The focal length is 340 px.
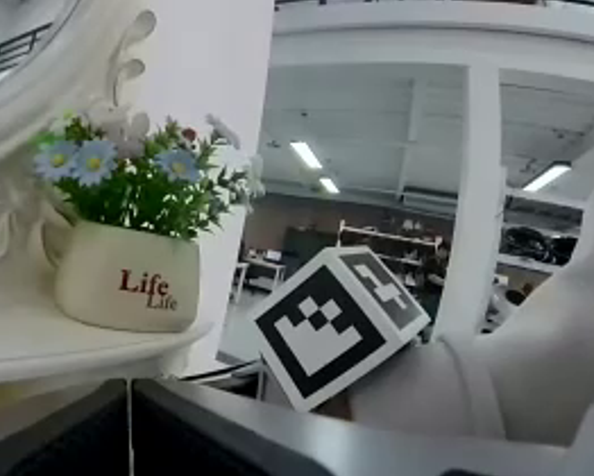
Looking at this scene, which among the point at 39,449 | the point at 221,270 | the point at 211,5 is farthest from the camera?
the point at 221,270

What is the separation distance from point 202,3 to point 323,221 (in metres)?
4.872

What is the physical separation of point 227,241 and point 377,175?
4.520 metres

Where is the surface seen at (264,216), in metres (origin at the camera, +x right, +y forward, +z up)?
(-0.477, 5.300, 0.322)

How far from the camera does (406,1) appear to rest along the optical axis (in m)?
2.472

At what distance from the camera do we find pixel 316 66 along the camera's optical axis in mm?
2761

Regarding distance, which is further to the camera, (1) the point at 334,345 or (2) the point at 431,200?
(2) the point at 431,200

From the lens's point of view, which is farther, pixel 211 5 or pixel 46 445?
pixel 211 5

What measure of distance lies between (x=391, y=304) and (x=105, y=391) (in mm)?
161

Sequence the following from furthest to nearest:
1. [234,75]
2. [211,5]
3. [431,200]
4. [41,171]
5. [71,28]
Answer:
[431,200], [234,75], [211,5], [71,28], [41,171]

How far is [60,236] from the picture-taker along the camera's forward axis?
23.8 cm

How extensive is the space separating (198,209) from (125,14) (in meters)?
0.225

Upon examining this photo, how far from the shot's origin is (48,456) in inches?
2.11

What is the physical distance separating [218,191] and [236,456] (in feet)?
0.830

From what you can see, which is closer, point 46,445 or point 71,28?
point 46,445

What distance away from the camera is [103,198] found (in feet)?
0.725

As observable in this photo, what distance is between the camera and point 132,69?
0.313 metres

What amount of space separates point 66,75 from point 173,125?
10.9 cm

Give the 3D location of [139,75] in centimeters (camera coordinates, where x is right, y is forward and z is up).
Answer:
(-16.6, 34.0, 19.0)

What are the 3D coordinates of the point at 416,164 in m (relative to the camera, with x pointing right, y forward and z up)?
(1.581, 4.771, 0.922)

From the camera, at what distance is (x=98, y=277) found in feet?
0.701

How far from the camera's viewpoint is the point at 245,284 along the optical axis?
17.813 ft

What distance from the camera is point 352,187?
5173 mm
